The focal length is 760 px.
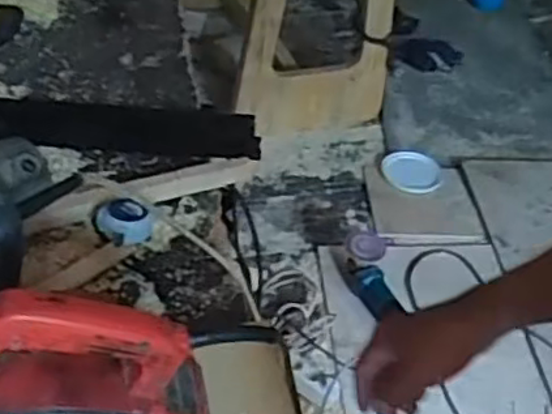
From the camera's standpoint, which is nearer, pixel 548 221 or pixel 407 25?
pixel 548 221

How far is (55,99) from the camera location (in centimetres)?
102.0

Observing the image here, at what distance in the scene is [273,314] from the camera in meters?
1.747

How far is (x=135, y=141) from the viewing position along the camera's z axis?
955 millimetres

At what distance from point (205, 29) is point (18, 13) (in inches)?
69.10

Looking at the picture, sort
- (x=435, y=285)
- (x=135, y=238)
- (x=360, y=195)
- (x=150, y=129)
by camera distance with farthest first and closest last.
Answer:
(x=360, y=195) → (x=435, y=285) → (x=150, y=129) → (x=135, y=238)

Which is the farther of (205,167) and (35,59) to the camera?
(35,59)

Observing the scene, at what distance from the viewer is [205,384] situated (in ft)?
2.162

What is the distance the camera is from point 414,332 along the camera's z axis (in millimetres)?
591

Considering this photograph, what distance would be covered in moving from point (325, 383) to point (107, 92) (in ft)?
2.706

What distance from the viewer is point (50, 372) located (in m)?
0.580

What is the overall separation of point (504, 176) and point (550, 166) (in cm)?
16.6

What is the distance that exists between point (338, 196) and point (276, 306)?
483 mm

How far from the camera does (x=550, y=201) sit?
2.126 meters

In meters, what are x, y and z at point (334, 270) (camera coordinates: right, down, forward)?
(0.142, 0.155, 1.843)

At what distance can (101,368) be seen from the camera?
59.4 centimetres

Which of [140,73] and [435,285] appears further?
[435,285]

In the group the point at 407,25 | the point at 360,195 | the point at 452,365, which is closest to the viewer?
the point at 452,365

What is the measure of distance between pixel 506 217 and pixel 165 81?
133.0 cm

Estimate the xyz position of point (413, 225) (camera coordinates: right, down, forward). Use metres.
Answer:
(0.367, 0.049, 2.032)

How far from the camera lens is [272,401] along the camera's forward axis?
2.192ft

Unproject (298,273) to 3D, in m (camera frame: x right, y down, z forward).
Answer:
(0.055, 0.164, 1.882)
